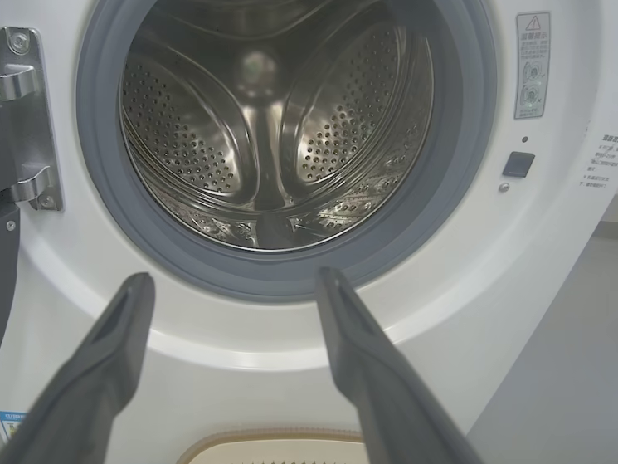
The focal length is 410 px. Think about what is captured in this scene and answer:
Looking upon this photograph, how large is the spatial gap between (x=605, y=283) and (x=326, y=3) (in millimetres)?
1009

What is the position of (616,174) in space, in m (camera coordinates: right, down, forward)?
(0.252, -0.048, 0.371)

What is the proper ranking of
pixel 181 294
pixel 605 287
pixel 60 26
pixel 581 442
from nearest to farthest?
pixel 60 26, pixel 181 294, pixel 581 442, pixel 605 287

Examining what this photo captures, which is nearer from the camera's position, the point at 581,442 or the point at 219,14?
the point at 219,14

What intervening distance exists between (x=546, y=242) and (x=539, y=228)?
0.019 meters

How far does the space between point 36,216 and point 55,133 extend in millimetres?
75

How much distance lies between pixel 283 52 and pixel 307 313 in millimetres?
363

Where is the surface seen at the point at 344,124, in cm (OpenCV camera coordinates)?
(5.2, -16.1, 62.3)

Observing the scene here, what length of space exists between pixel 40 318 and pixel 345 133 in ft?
1.546

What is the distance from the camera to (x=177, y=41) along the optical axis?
513mm

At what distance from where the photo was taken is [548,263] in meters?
0.413

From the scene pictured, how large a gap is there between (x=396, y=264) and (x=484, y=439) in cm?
41.4

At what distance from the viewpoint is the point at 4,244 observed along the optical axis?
0.248m

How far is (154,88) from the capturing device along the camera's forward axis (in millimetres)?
539

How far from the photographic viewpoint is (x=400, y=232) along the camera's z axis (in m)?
0.391

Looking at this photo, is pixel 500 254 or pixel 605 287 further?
pixel 605 287

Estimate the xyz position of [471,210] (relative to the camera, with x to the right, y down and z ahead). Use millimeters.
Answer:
(140, -20, 385)

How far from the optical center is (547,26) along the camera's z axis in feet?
0.994

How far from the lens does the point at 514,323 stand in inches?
17.84

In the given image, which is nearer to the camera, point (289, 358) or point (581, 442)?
point (289, 358)

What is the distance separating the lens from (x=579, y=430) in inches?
28.28

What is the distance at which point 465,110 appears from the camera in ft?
1.079

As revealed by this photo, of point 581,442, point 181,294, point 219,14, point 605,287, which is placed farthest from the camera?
point 605,287
